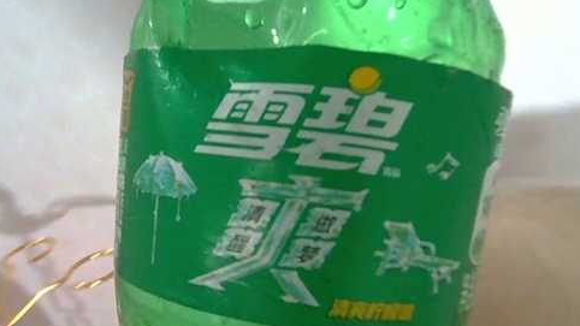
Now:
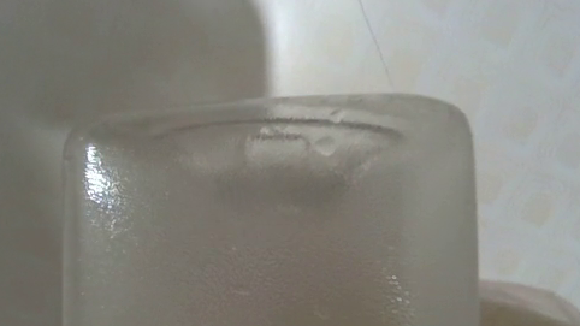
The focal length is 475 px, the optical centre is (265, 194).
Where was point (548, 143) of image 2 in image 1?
out of view
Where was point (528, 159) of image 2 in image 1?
out of view
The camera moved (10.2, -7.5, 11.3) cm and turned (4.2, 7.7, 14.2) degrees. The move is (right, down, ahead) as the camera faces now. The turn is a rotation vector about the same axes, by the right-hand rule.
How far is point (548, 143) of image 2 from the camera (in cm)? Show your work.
Same point in image 1: out of view, so can't triangulate
Depth ≈ 32.0 cm
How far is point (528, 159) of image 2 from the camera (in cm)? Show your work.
Same point in image 1: out of view, so can't triangulate
Depth ≈ 32.4 cm
